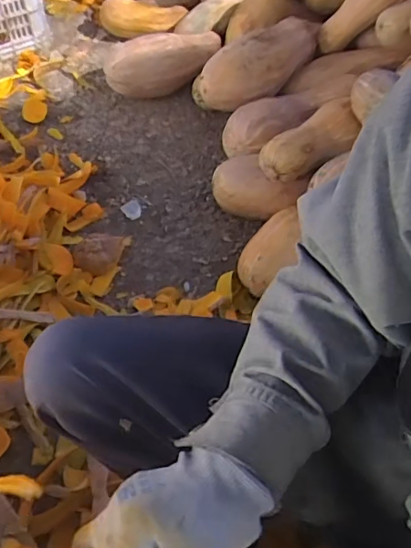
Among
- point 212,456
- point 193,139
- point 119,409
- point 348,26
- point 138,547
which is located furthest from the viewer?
point 193,139

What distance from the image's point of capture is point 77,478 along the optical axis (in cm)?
79.1

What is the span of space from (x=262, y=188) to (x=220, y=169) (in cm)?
9.9

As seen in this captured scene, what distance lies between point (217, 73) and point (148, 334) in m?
0.754

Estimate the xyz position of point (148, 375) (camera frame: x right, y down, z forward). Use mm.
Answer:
(-53, 93, 474)

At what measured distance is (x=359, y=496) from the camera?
46.6 centimetres

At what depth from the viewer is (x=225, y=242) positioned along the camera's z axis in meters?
1.079

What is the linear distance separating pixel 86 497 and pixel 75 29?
1156 millimetres

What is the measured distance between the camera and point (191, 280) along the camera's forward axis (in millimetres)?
1035

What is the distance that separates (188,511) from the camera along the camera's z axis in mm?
319

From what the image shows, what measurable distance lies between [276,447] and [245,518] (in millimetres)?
53

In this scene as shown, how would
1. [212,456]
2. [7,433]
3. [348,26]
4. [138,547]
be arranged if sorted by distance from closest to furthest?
[138,547] < [212,456] < [7,433] < [348,26]

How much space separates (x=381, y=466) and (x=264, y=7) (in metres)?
1.098

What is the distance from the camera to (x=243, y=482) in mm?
338

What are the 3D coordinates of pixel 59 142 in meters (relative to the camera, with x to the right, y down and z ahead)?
(-0.368, -0.333, 1.254)

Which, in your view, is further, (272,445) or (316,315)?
(316,315)

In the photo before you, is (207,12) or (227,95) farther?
(207,12)

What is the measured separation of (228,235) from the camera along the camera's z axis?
3.573ft

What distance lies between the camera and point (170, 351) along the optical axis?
48.6 centimetres

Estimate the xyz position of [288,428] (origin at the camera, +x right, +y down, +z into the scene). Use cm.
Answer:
(5.7, 10.7, 36.8)

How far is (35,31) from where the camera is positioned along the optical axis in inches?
52.24

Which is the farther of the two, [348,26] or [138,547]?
[348,26]

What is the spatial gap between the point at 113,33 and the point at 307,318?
4.012 ft
